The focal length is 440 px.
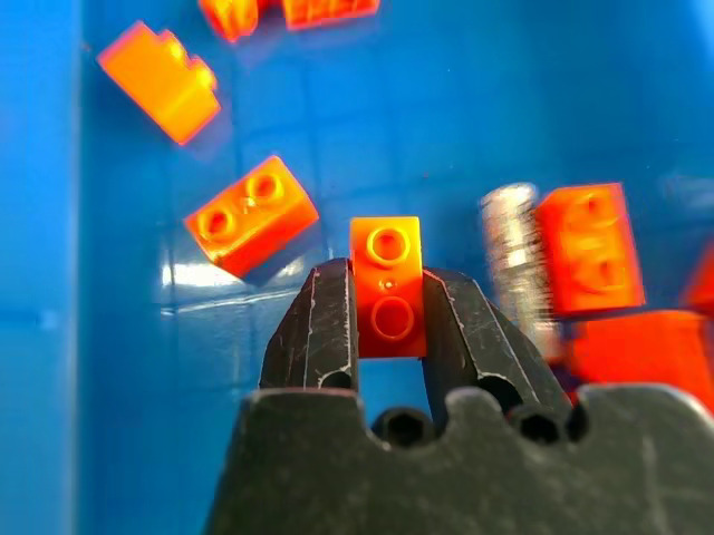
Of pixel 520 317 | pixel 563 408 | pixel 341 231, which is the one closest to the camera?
pixel 563 408

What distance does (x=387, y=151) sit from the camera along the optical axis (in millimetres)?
136

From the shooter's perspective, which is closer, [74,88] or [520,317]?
[520,317]

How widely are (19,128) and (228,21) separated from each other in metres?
0.070

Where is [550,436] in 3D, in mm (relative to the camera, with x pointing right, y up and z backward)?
(28, -24, -61)

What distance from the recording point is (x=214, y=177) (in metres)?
0.138

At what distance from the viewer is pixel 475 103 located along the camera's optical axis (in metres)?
0.139

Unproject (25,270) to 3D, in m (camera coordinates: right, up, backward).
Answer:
(-0.082, -0.001, -0.109)

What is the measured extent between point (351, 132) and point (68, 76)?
0.308ft

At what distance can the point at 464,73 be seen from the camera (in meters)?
0.142

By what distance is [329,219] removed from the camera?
128mm

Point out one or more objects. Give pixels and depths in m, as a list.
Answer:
- orange brick (388, 285): 0.104 m

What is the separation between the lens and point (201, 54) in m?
0.149

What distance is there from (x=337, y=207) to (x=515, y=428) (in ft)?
0.279

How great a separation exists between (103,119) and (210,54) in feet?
0.137

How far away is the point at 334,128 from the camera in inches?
5.50

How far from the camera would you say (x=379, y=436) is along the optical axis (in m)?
0.060

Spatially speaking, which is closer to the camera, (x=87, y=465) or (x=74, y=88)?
(x=87, y=465)
